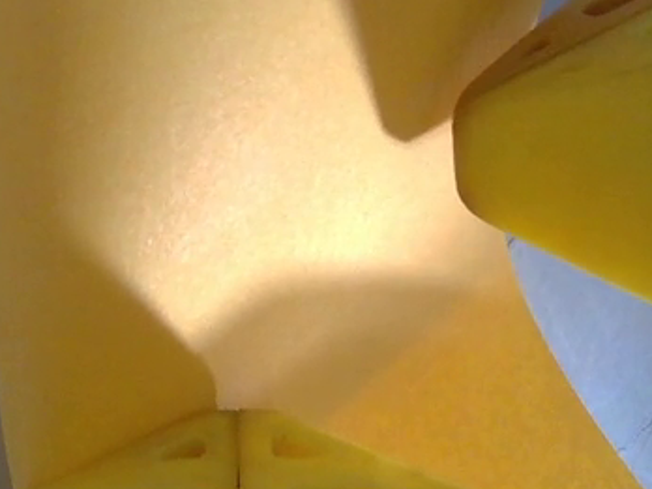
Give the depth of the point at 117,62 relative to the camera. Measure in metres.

Around 0.075 m

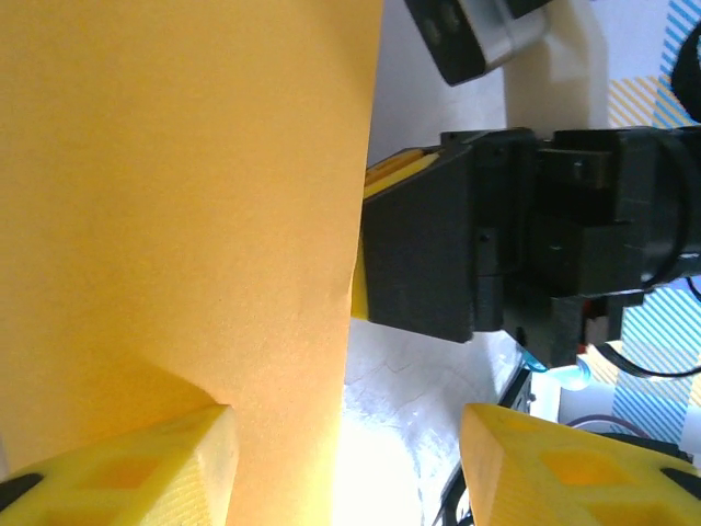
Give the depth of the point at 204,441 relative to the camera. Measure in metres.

Around 0.074 m

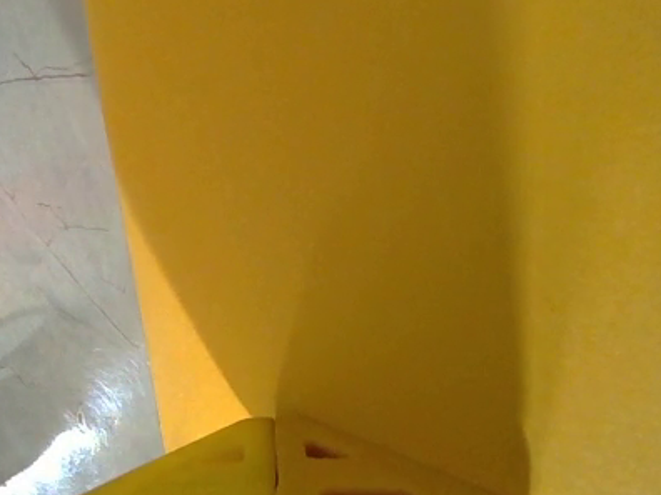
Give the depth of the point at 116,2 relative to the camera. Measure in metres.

Around 0.082 m

